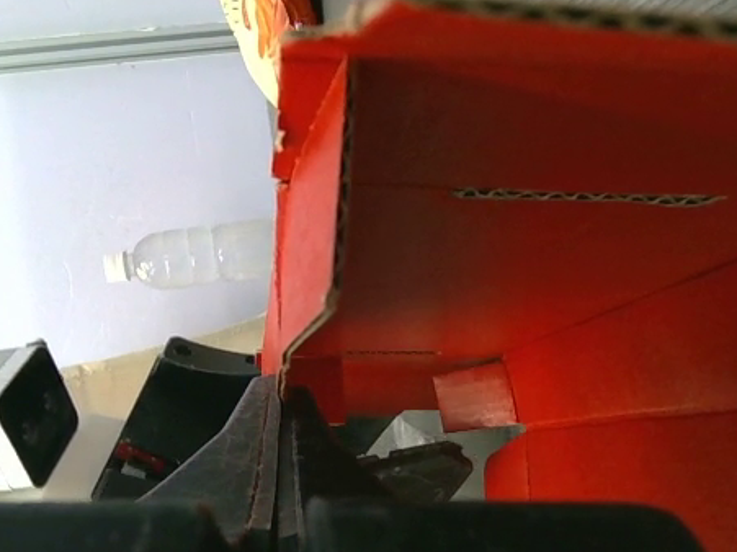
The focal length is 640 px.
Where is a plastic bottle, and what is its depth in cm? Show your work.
Pixel: (231, 252)
Edge pixels: (186, 229), (193, 285)
Size in the image = √((193 − 186)² + (285 − 229)²) = 56 px
True size ≈ 5.8 cm
Depth = focal length × true size / size in the image = 640 × 5.8 / 56 = 66.3 cm
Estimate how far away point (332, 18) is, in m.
0.386
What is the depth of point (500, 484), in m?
0.200
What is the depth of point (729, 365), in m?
0.114
